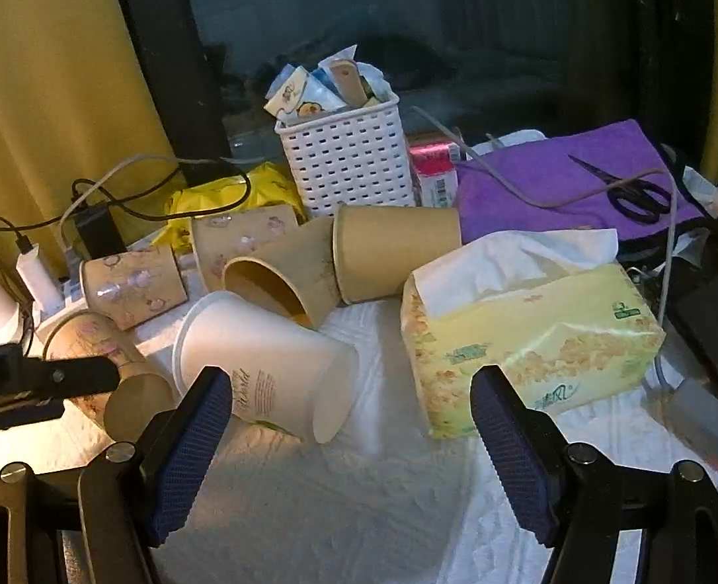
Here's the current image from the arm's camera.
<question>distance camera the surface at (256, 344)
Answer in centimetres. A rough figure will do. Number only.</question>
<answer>19</answer>
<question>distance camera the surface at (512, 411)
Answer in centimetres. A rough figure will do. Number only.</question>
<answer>9</answer>
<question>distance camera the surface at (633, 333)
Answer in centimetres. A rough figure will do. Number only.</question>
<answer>15</answer>
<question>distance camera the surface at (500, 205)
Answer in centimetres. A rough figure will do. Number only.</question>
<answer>29</answer>
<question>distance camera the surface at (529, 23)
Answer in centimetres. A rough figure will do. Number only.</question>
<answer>57</answer>
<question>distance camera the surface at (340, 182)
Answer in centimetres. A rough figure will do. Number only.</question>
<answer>32</answer>
